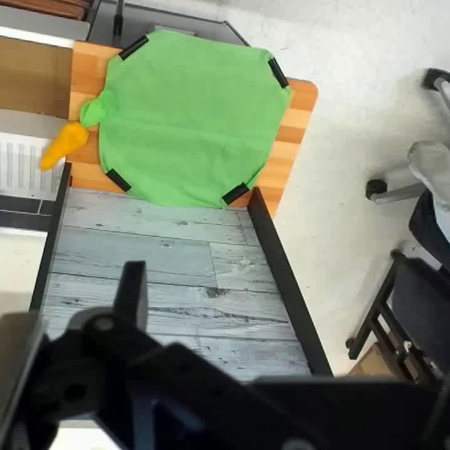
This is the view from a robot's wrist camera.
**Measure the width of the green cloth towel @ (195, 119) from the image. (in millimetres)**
299 millimetres

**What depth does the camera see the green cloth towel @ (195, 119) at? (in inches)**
29.9 inches

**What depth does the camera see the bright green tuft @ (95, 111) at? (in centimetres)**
73.8 centimetres

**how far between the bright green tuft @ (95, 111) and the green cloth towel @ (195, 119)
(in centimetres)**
16.3 centimetres

